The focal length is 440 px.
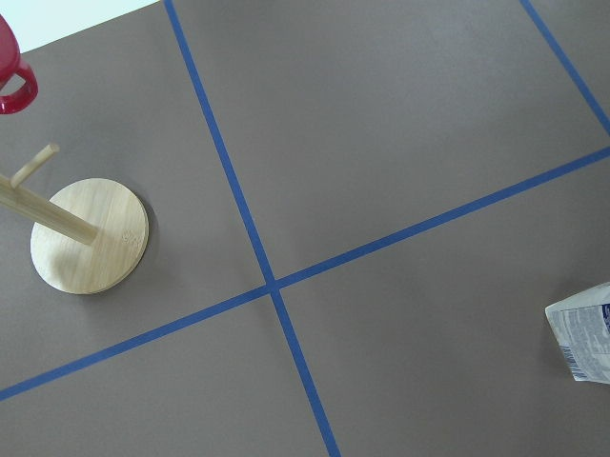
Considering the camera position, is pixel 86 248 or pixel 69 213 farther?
pixel 86 248

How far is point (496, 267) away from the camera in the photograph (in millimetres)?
445

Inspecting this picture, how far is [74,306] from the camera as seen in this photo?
464mm

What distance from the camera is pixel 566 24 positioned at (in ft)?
1.693

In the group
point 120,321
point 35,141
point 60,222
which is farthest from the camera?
point 35,141

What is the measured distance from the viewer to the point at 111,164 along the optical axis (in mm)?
506

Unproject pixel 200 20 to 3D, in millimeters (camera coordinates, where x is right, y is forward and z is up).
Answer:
(-131, 553, 263)

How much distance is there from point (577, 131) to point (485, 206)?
5.31 inches

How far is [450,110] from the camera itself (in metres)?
0.496

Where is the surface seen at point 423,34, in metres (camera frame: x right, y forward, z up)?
(0.140, 0.525, 0.233)

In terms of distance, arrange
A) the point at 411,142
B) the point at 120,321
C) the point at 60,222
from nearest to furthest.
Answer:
1. the point at 60,222
2. the point at 120,321
3. the point at 411,142

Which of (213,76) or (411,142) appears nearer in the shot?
(411,142)

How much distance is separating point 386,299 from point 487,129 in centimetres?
21.9

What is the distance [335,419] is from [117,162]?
364 millimetres

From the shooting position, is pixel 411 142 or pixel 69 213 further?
pixel 411 142

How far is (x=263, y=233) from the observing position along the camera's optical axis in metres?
0.471

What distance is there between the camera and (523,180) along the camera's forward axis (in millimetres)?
468

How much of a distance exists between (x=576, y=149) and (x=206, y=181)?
40.1cm

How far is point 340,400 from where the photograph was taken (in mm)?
421

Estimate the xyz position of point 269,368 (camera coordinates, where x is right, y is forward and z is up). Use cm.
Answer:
(-3.5, 43.3, -13.5)

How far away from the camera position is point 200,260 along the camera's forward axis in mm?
468

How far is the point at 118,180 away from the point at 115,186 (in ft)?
0.061

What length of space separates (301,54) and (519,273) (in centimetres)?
34.5
